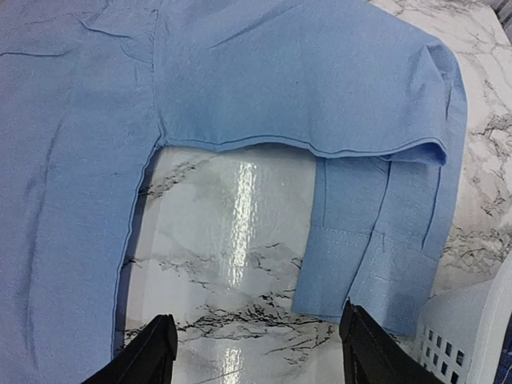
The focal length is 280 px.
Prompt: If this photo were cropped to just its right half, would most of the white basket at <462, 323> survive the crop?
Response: yes

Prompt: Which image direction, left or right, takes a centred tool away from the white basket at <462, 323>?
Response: left

